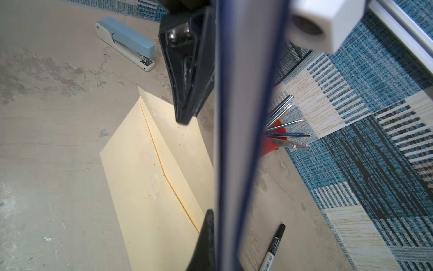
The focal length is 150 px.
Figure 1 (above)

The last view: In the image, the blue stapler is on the left.
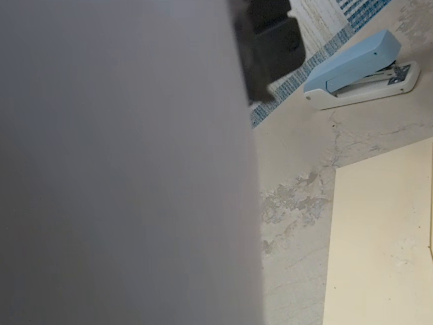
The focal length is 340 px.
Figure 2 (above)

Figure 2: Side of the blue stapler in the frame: right.
